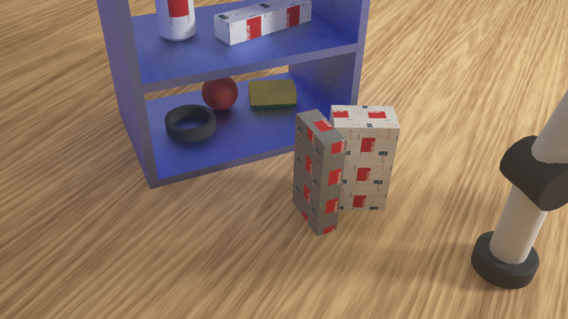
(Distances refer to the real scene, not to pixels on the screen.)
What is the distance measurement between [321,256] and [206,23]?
471 millimetres

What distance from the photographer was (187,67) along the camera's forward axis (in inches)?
30.87

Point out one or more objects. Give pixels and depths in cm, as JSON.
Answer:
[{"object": "sponge", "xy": [272, 93], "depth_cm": 101.9}, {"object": "box", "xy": [366, 154], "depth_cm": 75.5}]

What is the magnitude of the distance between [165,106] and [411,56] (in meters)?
0.628

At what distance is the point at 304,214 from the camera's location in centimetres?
79.9

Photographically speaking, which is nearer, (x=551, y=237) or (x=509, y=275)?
(x=509, y=275)

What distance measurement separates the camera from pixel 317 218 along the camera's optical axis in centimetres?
75.5

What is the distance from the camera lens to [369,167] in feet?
2.528

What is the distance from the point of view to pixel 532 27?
1440mm

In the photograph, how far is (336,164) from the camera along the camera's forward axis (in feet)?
2.300

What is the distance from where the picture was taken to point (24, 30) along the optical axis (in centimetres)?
135.2

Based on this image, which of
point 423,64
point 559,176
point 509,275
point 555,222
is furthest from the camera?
point 423,64

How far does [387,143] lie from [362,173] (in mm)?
64

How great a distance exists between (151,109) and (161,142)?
12.3 centimetres

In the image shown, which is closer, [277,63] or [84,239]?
[84,239]

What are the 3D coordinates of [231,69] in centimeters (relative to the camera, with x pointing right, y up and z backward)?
(-8.1, 14.0, -79.0)

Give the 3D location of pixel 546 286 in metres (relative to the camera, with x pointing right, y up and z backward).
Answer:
(0.365, -0.177, -0.709)

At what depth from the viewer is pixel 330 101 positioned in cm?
101.0
